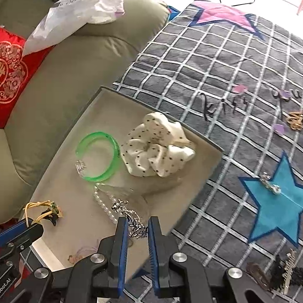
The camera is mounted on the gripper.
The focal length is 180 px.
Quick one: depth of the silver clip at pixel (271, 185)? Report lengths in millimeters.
About 206 mm.

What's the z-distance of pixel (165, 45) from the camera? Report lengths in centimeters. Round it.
I'd say 31 cm.

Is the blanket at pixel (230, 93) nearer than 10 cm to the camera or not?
no

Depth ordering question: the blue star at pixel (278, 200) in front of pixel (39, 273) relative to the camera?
no

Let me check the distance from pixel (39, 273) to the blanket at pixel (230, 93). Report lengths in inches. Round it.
Best guess: 12 in.

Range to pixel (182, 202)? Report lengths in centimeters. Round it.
22 cm.

